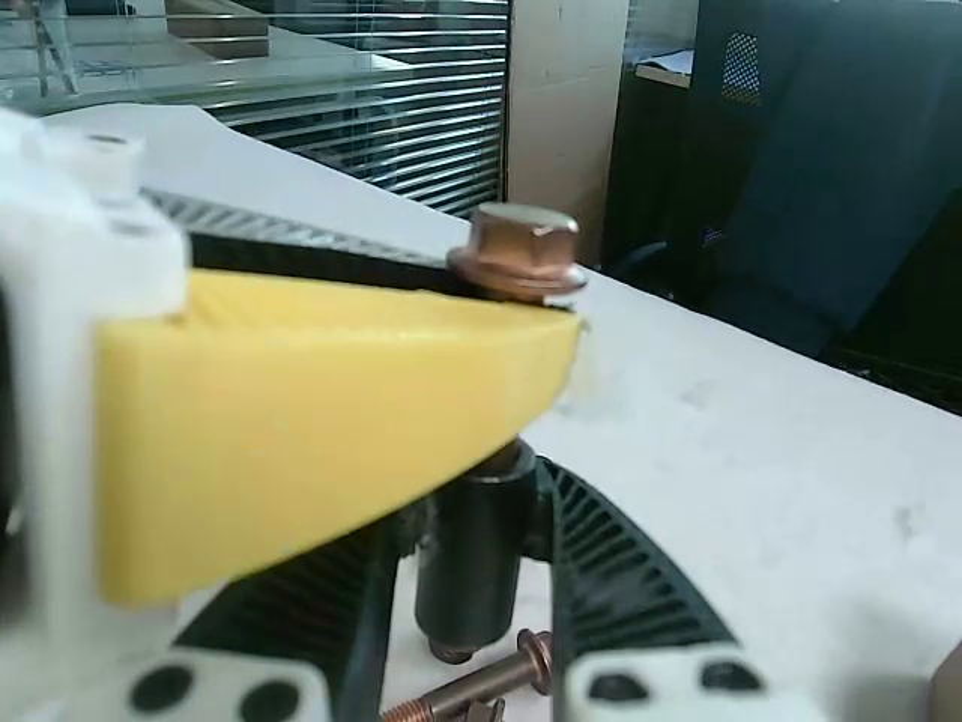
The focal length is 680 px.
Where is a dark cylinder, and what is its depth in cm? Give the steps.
Pixel: (469, 549)
Endpoints: (421, 539), (519, 557)
Size in pixels = √((519 − 421)² + (557 − 539)²) = 100 px
Real size ≈ 1.8 cm
Distance = focal length × real size ÷ size in pixels = 680 × 1.8 ÷ 100 = 12.2 cm
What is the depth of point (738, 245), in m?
0.631
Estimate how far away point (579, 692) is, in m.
0.074
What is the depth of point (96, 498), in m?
0.056
